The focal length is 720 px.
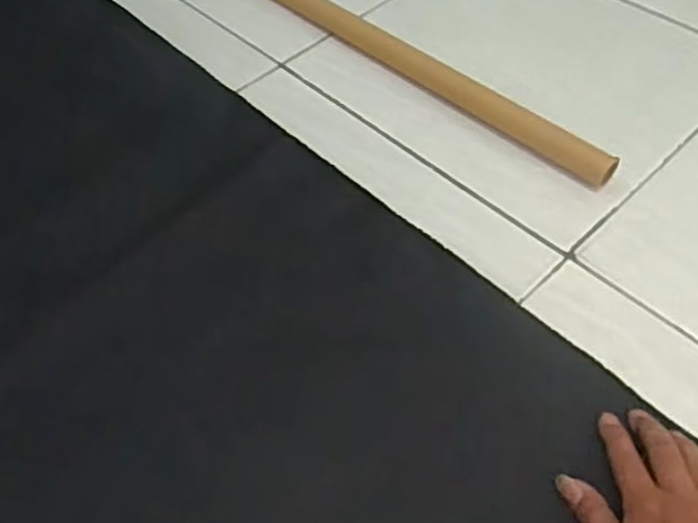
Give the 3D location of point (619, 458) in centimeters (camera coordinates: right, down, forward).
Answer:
(18.6, 13.5, 54.3)

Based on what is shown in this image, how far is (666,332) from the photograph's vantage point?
25.39 inches

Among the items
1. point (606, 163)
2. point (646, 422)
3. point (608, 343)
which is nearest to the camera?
point (646, 422)

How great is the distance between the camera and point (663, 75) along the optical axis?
0.842m

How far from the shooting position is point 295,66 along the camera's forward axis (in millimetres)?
834

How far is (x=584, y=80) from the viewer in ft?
2.751

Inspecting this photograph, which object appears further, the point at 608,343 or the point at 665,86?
the point at 665,86

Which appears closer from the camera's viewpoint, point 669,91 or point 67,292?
point 67,292

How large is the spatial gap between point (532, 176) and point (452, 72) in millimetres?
155

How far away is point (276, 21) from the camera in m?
0.880

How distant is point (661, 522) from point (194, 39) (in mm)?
687

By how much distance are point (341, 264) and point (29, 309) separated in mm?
276

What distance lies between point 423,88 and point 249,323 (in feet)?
1.125

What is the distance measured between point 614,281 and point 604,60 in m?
0.317

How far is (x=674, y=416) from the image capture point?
1.943 ft

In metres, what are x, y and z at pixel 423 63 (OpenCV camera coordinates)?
(0.084, -0.229, 0.815)

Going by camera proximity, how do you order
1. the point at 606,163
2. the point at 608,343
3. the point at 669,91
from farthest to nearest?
the point at 669,91 > the point at 606,163 > the point at 608,343

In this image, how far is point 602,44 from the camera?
87.2cm

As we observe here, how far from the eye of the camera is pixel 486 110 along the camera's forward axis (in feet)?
2.549

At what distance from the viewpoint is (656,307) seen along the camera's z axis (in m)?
0.663

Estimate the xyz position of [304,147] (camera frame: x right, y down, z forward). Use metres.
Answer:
(-0.048, -0.122, 0.751)

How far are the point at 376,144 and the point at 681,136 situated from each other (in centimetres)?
31.7
